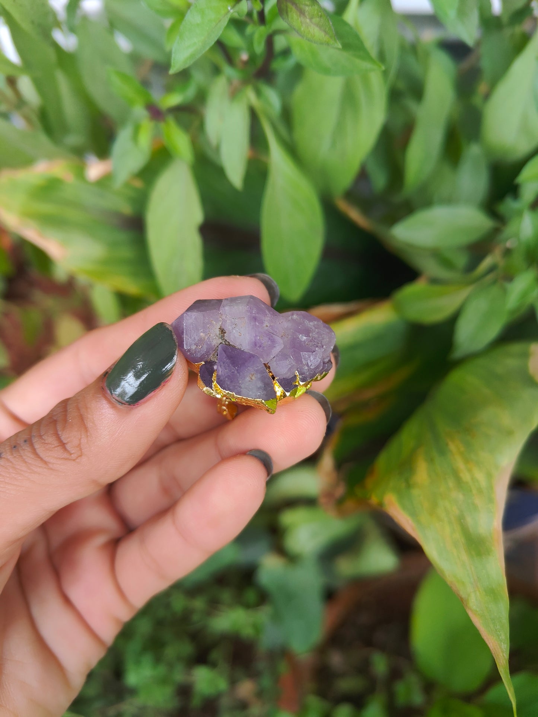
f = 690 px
Prompt: how far away is the raw amethyst pendant @ (253, 351) from the camera in this shot
Use centimeters. Leave out the unit.
Response: 14.8

Prompt: Distance from camera: which is greater, the point at (387, 36) or the point at (79, 232)?
Response: point at (79, 232)

Prompt: Checking: how far is the gold bezel setting @ (244, 401) from my camera right now, in centimeters? Leave out the unit.
Response: 15.3

Prompt: Give me the range from the camera to the point at (535, 219). Use centimeters. Leave out the unit.
Response: 16.1

Prompt: Checking: how far is the point at (54, 371) from my camera right now, in centimeters? Leave out the unit.
Response: 18.8

